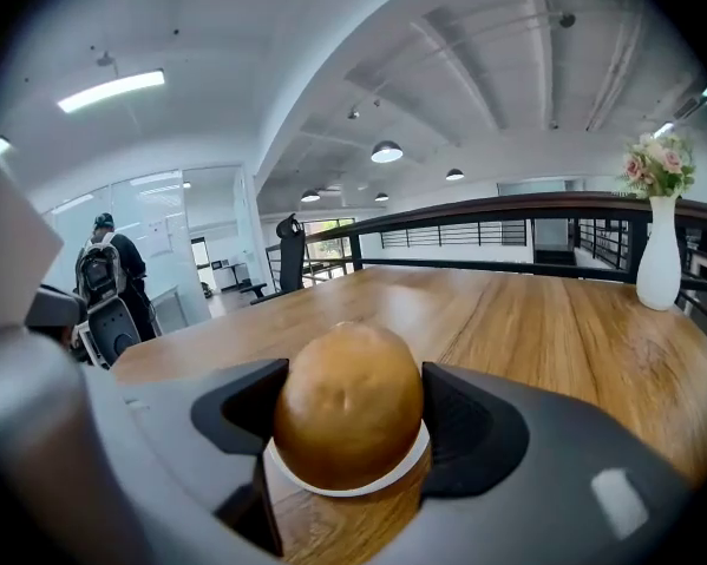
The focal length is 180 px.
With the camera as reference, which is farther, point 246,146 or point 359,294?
point 246,146

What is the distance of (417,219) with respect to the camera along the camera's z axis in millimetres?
722

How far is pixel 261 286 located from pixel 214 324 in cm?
123.2

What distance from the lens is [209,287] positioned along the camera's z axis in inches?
180.06

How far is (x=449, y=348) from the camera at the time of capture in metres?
0.221

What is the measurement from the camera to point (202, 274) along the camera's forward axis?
440.8 cm

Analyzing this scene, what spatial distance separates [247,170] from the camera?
7.623 ft

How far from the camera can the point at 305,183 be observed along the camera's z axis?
5.657 meters

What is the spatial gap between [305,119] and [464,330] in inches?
83.47

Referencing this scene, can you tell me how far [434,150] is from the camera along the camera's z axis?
4644 mm

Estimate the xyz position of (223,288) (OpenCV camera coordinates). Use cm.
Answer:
(-400.4, 20.4, 480.6)

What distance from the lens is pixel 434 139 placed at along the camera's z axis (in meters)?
3.992

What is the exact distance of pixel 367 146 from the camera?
4.140 m

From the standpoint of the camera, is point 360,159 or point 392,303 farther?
point 360,159

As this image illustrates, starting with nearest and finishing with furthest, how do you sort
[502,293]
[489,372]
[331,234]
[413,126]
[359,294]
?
1. [489,372]
2. [502,293]
3. [359,294]
4. [331,234]
5. [413,126]

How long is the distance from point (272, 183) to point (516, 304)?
6542mm

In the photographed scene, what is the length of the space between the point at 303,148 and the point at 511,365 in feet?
17.300

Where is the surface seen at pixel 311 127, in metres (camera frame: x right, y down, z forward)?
(-0.912, -3.297, 3.021)

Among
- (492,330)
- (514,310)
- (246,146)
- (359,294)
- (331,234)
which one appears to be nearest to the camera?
(492,330)

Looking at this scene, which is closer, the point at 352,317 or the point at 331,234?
the point at 352,317

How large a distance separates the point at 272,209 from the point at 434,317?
20.162 ft

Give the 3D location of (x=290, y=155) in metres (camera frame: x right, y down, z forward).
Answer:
(-1.671, -3.387, 3.983)

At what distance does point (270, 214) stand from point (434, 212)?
5786 mm
